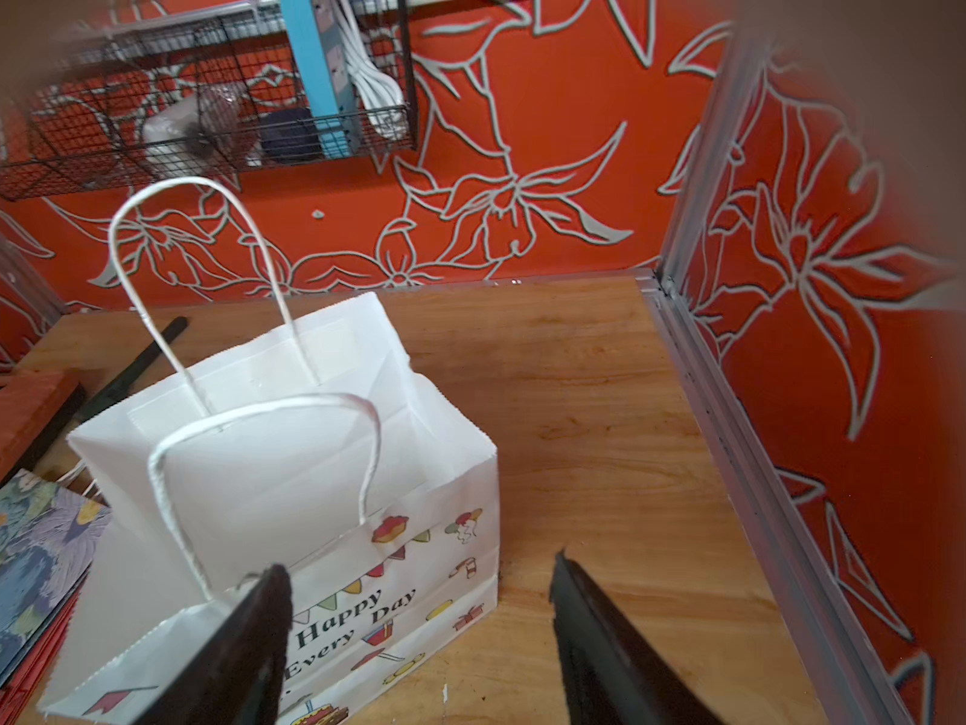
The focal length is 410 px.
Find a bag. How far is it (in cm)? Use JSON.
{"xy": [389, 557], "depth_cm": 22.9}
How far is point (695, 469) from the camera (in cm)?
44.5
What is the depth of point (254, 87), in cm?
55.3
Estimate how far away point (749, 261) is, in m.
0.499
